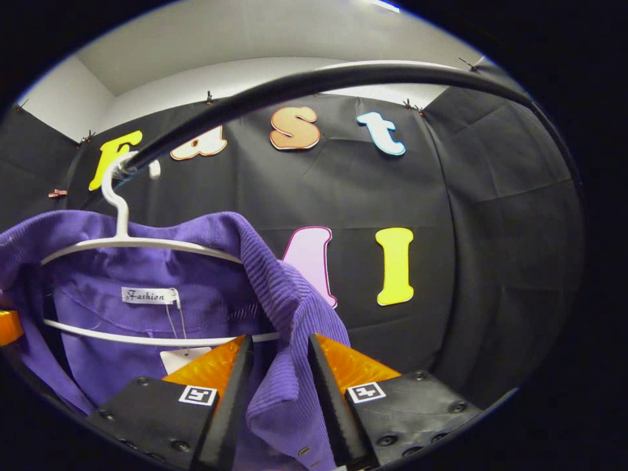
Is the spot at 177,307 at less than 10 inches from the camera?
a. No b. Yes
b
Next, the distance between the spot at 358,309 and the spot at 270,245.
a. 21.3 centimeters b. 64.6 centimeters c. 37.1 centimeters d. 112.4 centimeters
c
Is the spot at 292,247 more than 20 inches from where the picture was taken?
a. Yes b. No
a
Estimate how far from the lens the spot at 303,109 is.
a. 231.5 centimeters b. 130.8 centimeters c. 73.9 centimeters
c
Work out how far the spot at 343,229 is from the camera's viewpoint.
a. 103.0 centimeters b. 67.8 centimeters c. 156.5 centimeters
b
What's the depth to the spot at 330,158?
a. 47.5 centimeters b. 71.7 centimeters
b
